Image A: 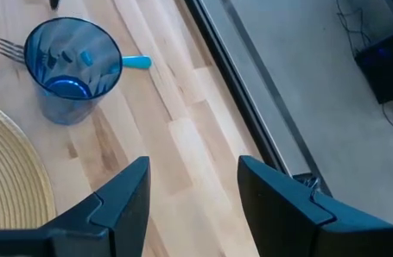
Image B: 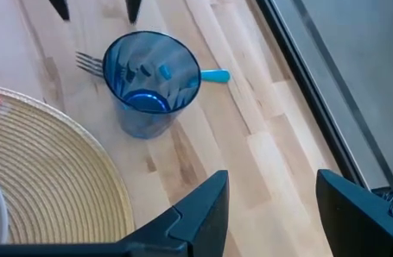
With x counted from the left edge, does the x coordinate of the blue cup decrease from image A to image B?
No
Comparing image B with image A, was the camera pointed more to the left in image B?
Yes
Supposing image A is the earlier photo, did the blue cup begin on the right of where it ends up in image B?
No
